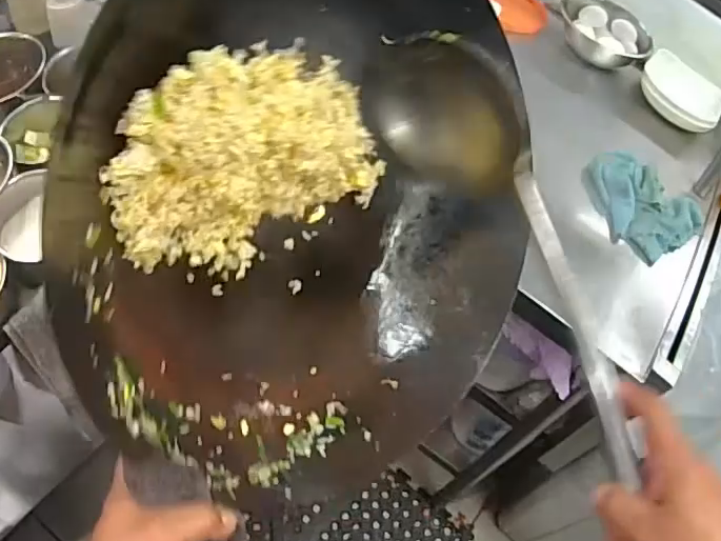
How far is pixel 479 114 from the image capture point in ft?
1.585

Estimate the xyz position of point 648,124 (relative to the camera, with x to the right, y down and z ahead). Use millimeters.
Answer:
(462, -232, 942)

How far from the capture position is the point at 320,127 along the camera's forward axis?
0.476 m

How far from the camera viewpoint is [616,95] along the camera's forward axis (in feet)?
3.170

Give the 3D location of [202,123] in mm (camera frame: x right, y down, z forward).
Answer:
(-98, -94, 395)

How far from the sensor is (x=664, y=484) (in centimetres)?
31.4

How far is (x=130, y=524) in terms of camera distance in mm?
340

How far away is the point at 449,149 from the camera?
0.515 metres

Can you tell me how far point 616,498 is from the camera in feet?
1.078

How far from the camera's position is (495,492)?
4.435 ft

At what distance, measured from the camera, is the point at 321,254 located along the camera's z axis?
545 mm

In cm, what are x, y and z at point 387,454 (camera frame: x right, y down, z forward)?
(2.6, 15.9, 55.5)
